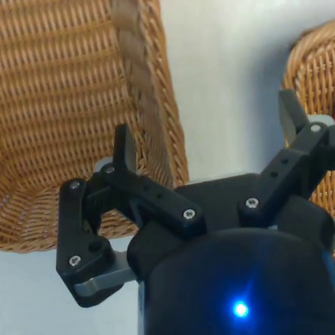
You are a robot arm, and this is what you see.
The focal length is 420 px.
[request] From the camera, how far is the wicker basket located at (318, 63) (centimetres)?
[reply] 36.8 centimetres or so.
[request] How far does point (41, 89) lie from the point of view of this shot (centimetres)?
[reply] 36.0 centimetres or so.
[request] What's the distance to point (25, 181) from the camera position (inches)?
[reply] 16.4 inches or so.
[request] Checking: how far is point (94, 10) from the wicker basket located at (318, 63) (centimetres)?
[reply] ~19.0 centimetres
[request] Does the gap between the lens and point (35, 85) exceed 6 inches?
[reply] Yes
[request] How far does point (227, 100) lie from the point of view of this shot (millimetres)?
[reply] The camera is 397 millimetres from point (227, 100).
